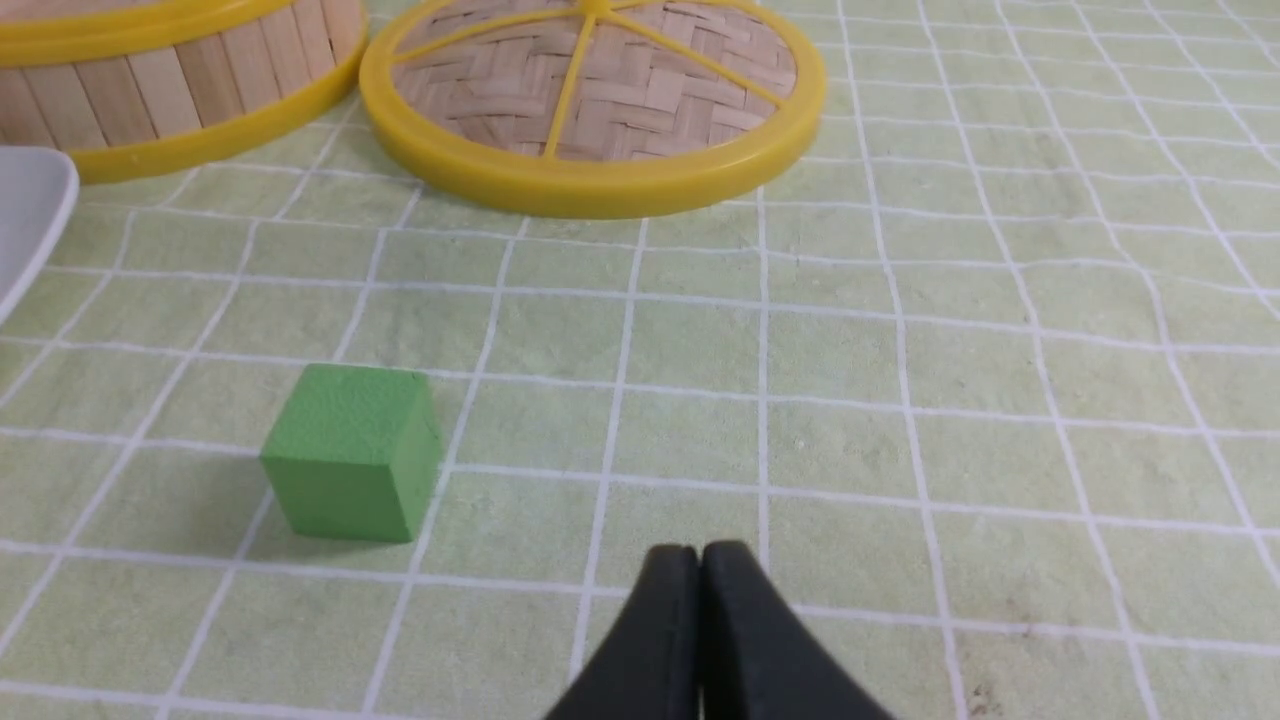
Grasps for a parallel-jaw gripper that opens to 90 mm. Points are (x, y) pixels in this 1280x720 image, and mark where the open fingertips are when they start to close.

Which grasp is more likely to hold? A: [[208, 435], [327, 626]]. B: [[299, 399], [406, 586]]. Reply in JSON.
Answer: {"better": "B", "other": "slips"}

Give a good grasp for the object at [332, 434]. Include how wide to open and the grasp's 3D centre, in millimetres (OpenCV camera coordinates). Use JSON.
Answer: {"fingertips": [[240, 463], [492, 491]], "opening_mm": 76, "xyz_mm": [-86, 29, 266]}

